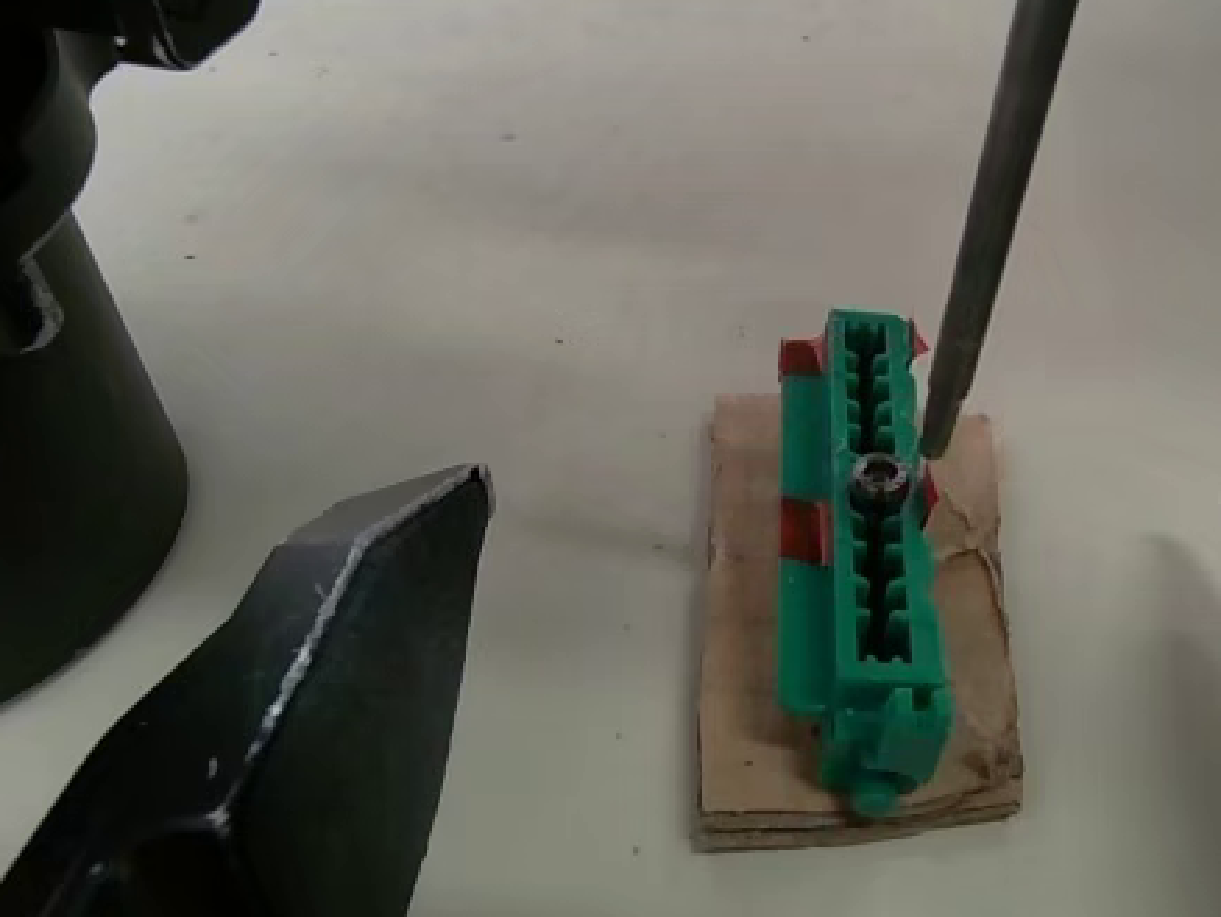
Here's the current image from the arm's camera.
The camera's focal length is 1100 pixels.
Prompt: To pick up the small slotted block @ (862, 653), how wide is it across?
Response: 1.3 cm.

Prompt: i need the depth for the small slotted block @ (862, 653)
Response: 8.6 cm.

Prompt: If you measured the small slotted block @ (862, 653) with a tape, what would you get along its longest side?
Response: 4.4 cm.

